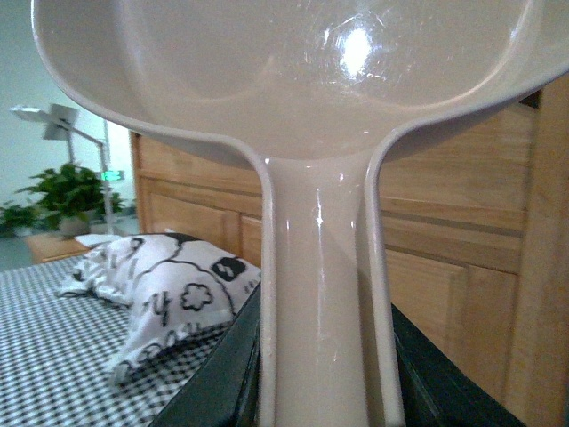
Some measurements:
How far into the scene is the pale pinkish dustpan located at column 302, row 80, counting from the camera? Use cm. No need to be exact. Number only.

16

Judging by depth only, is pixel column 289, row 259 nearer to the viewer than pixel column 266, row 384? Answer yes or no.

No

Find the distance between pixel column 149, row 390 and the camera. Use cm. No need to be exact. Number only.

59

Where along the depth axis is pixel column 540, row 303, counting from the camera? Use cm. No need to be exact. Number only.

48

